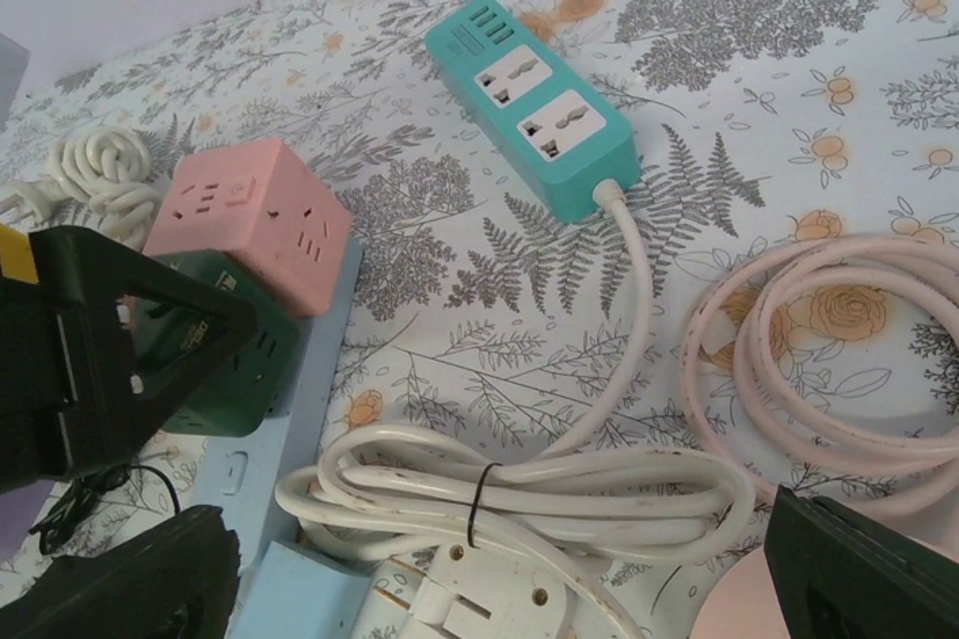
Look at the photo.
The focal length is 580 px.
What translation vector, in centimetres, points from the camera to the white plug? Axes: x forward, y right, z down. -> (21.1, -0.8, 9.7)
